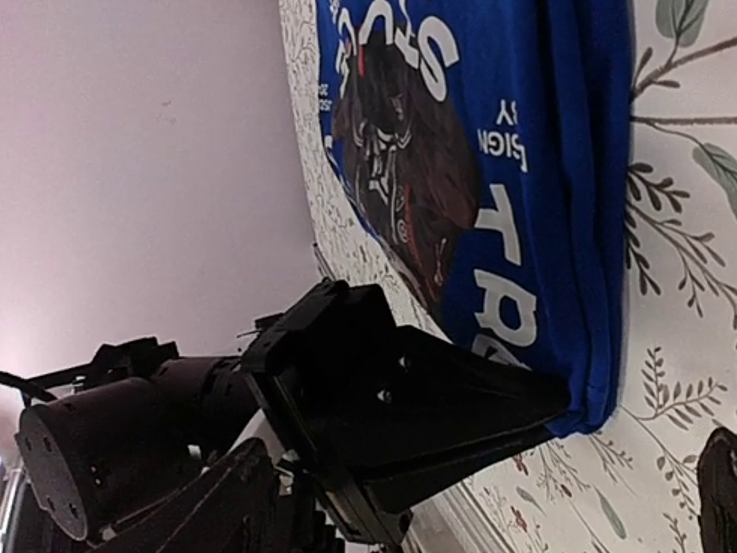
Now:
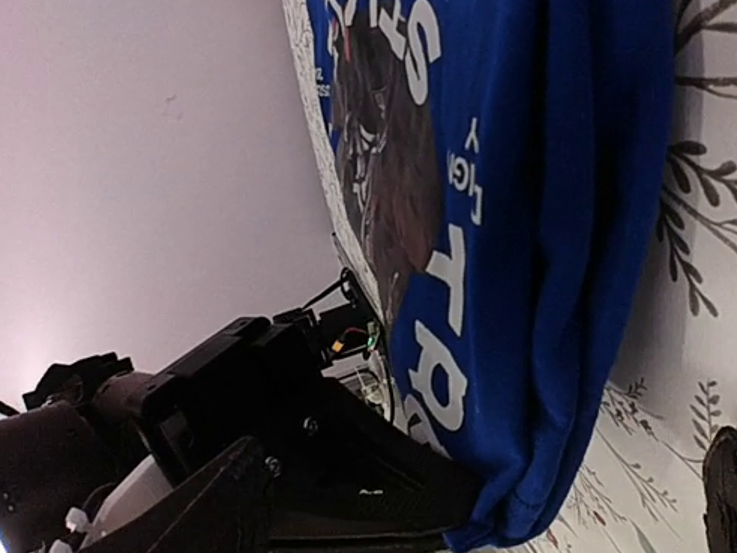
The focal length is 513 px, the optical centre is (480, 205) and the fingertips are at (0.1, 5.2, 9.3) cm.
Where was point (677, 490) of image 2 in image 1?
[632, 449]
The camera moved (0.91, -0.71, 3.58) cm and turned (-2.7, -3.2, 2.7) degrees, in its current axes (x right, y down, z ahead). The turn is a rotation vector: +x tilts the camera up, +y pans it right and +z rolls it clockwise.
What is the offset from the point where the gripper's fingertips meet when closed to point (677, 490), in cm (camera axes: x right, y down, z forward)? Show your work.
Same point in image 1: (632, 449)
Lens distortion: too large to triangulate
Estimated depth: about 12.4 cm
Right of the camera: about 5.7 cm
Down from the camera: about 8.2 cm
Offset = (right, down, depth) - fingertips = (5.7, 8.2, 12.4) - (0.1, 5.2, 9.3) = (5.6, 3.0, 3.1) cm
Between the fingers? no
